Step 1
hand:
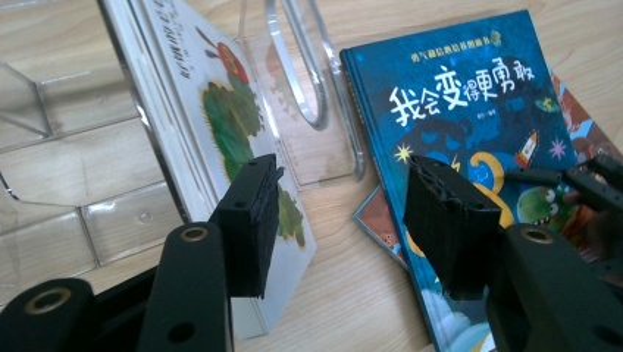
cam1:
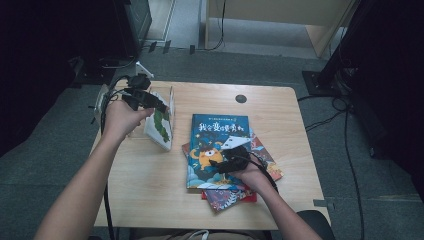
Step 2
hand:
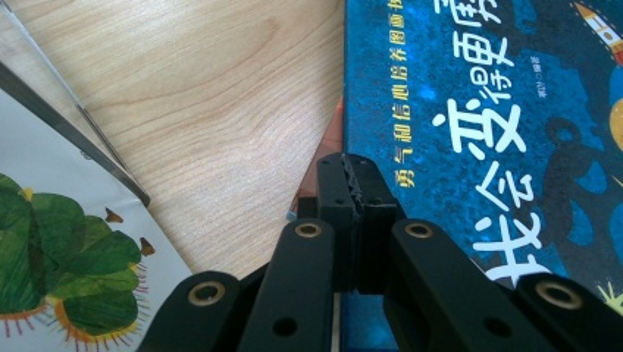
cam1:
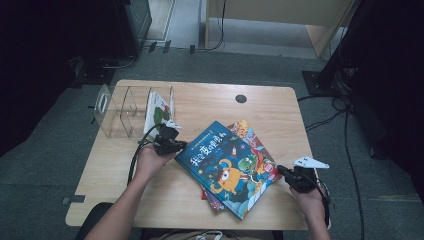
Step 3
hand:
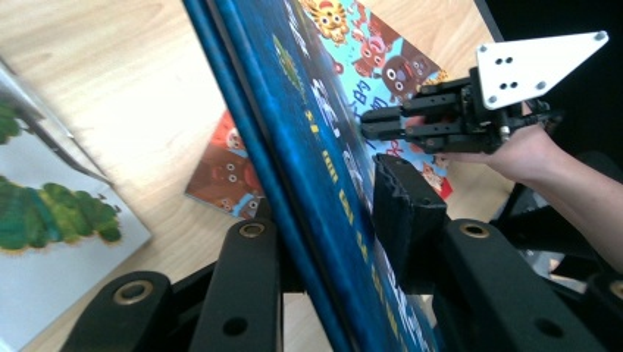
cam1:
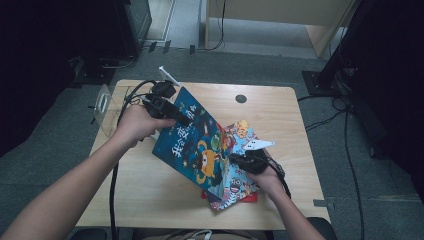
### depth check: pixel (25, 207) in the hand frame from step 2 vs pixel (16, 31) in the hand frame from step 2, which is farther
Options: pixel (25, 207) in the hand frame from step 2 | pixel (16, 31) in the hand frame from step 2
pixel (16, 31) in the hand frame from step 2

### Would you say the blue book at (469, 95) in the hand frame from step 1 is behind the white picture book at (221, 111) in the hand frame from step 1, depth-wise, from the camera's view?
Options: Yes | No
Yes

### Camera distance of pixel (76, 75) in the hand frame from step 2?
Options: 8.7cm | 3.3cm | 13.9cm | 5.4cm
13.9cm

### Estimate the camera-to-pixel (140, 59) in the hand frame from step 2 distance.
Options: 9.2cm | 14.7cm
14.7cm

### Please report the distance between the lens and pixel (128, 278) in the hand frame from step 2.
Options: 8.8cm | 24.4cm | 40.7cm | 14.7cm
8.8cm

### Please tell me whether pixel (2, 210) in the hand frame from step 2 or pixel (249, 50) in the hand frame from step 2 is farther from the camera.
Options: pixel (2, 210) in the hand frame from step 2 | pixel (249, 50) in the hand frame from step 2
pixel (249, 50) in the hand frame from step 2

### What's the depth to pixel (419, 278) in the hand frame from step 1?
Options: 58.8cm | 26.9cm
26.9cm

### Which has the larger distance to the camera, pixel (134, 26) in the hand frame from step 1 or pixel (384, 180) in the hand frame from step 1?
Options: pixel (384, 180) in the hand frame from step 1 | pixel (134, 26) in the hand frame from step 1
pixel (384, 180) in the hand frame from step 1

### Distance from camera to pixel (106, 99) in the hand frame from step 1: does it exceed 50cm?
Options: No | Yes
No

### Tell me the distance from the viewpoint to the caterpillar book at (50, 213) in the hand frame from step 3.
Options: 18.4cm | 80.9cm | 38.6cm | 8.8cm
18.4cm

